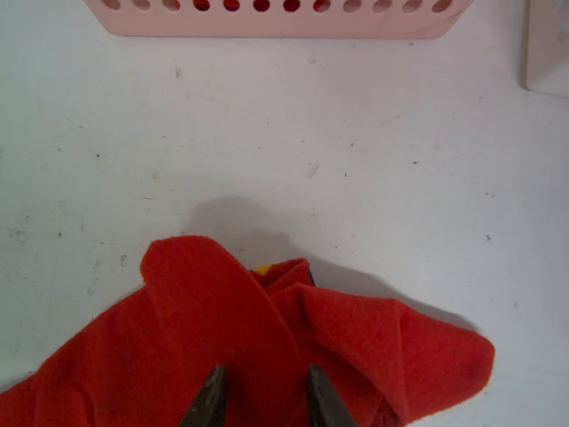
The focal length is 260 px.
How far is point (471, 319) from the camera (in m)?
0.13
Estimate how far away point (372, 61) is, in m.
0.15
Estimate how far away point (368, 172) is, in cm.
14.1
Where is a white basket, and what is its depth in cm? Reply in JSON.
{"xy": [565, 69], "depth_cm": 12.7}
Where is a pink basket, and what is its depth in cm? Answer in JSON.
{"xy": [213, 18], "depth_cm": 13.6}
